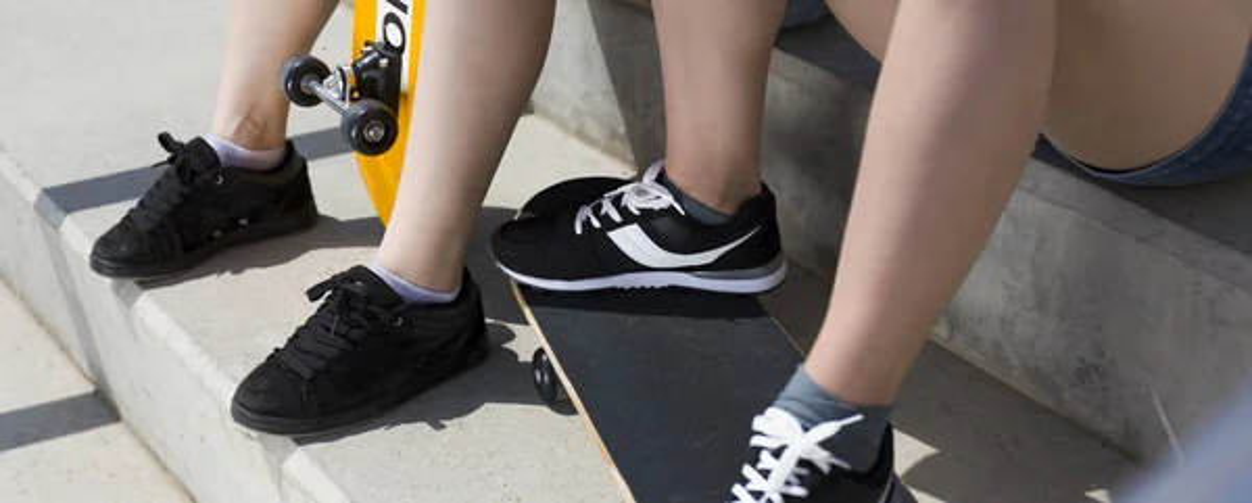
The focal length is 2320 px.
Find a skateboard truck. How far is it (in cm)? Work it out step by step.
Position in the image: (351, 94)
Edges: (284, 63), (395, 115)
Apparent size = √((395 - 284)² + (115 - 63)²) = 123 px
Actual size ≈ 11.8 cm
Distance from the camera = focal length × actual size / apparent size = 2320 × 11.8 / 123 = 222.6 cm
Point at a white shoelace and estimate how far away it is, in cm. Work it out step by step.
Position in the image: (629, 201)
Edges: (574, 220), (666, 188)
Apparent size = √((666 - 574)² + (220 - 188)²) = 97 px
Actual size ≈ 8.8 cm
Distance from the camera = focal length × actual size / apparent size = 2320 × 8.8 / 97 = 210.5 cm
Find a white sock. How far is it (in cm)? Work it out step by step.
Position in the image: (414, 291)
Edges: (370, 270), (451, 301)
Apparent size = √((451 - 370)² + (301 - 270)²) = 87 px
Actual size ≈ 7.9 cm
Distance from the camera = focal length × actual size / apparent size = 2320 × 7.9 / 87 = 210.7 cm
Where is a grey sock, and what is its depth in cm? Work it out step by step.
Position in the image: (835, 410)
Edges: (787, 385), (877, 449)
Apparent size = √((877 - 787)² + (449 - 385)²) = 110 px
Actual size ≈ 8.2 cm
Distance from the camera = focal length × actual size / apparent size = 2320 × 8.2 / 110 = 172.9 cm
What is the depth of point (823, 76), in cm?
220.7
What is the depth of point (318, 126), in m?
2.702
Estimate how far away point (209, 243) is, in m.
2.356
